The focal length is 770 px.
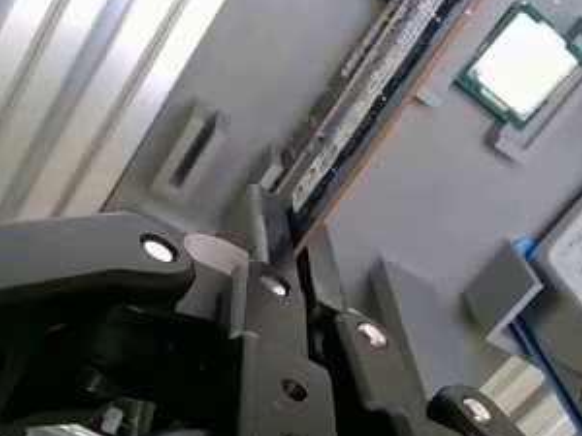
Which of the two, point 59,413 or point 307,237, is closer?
point 59,413

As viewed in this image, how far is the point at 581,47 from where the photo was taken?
302 mm

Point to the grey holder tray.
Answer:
(441, 204)

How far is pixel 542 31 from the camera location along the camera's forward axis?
296mm

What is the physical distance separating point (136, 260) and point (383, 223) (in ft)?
0.80

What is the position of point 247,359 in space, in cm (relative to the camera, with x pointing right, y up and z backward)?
(-0.5, -1.7, -9.3)

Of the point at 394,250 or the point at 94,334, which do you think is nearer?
the point at 94,334

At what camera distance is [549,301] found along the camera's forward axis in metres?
0.32

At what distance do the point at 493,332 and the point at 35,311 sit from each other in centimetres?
26.6

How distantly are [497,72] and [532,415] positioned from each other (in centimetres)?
19.0

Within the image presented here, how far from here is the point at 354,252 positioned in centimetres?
34.6

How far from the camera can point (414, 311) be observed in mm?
320

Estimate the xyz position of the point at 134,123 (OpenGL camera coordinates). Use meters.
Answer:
(-0.065, 0.039, -0.316)

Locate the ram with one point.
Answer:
[402,39]

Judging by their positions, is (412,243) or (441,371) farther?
(412,243)

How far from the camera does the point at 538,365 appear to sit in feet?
1.03

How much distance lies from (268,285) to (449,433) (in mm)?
36

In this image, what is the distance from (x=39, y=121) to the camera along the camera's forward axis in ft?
1.03

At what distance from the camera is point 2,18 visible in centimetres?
29.5
